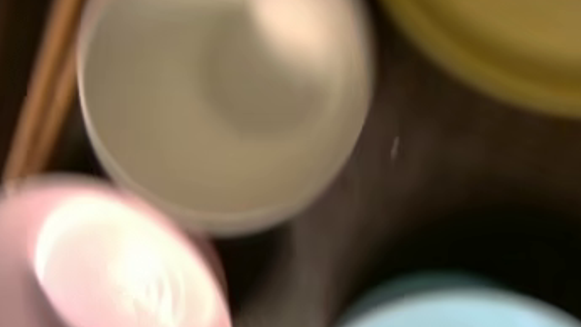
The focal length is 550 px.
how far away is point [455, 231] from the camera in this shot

About 22.5 centimetres from the camera.

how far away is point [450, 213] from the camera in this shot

About 22.4 centimetres from the camera.

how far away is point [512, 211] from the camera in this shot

About 22.2 centimetres from the camera.

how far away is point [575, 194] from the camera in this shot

About 21.9 centimetres from the camera.

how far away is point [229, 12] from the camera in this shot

About 21.6 centimetres from the camera.

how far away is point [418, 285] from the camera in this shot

About 22.0 centimetres from the camera.

